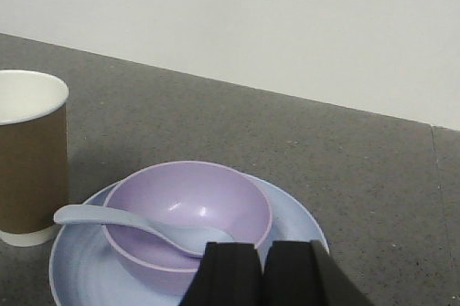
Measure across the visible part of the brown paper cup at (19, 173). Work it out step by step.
True size ~ 14.9 cm
Endpoints: (19, 70), (19, 247)
Size in pixels = 247 - 70 = 177 px
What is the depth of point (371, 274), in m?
0.41
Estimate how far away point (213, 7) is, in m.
0.67
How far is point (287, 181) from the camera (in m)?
0.51
